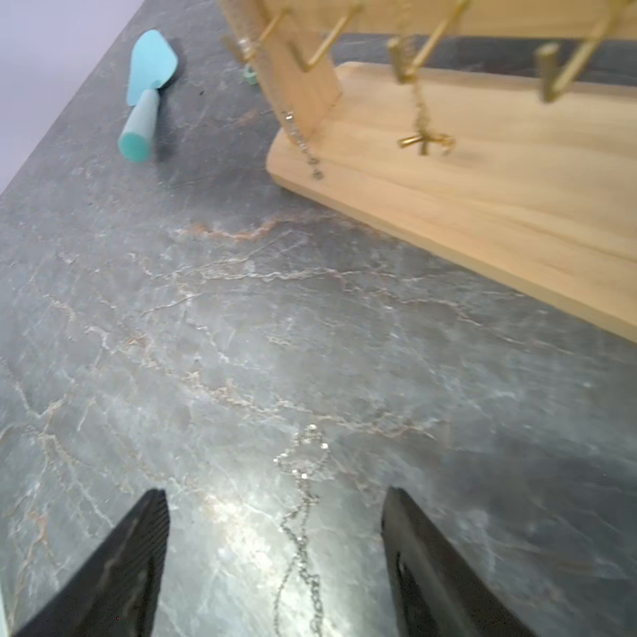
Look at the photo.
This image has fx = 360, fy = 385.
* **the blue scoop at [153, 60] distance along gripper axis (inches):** 15.9
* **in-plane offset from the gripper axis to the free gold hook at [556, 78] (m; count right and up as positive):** [+0.063, +0.095]
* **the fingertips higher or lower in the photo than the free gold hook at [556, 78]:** lower
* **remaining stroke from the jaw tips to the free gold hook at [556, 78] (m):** 0.031
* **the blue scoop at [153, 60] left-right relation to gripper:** left
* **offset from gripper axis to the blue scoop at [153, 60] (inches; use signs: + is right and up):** [-5.3, +5.6]
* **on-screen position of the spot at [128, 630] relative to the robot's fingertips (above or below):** below
